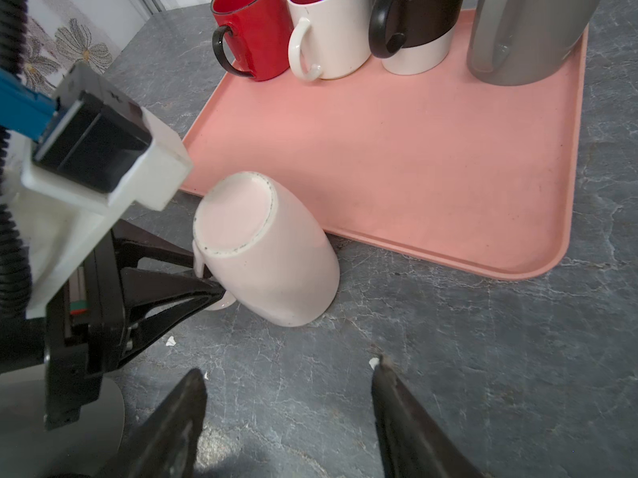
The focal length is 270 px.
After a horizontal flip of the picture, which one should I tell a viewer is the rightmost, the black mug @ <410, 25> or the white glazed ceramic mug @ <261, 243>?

The white glazed ceramic mug

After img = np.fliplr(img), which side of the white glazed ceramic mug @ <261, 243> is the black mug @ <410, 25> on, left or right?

Left

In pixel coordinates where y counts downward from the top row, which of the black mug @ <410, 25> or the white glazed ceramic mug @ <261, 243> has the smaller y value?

The black mug

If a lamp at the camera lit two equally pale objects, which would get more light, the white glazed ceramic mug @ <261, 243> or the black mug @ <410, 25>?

The white glazed ceramic mug

